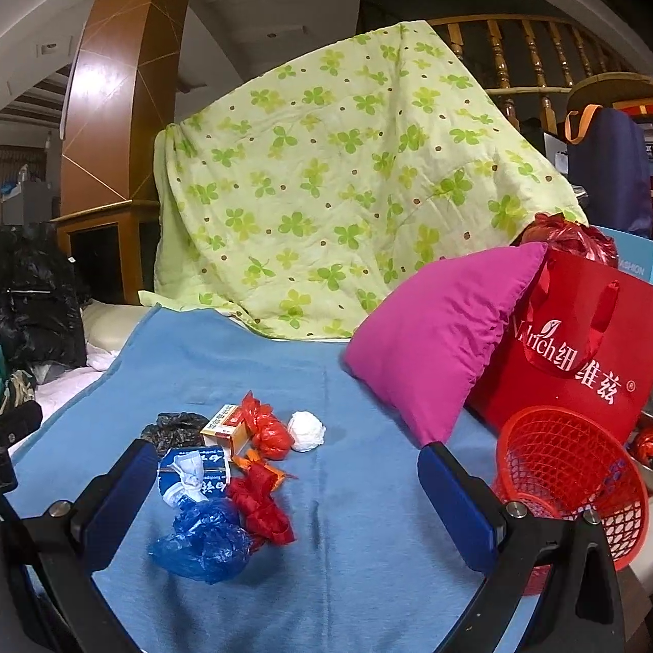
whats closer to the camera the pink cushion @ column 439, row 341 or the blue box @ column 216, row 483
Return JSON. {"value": "blue box"}
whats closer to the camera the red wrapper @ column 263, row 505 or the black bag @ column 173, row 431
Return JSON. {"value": "red wrapper"}
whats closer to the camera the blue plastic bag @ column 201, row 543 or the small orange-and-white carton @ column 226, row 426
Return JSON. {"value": "blue plastic bag"}
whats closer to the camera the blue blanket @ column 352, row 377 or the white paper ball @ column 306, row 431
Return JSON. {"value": "white paper ball"}
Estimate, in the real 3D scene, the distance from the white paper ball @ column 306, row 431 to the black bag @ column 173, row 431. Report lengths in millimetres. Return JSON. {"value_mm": 196}
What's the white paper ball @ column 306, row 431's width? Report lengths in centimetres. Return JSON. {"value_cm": 5.3}
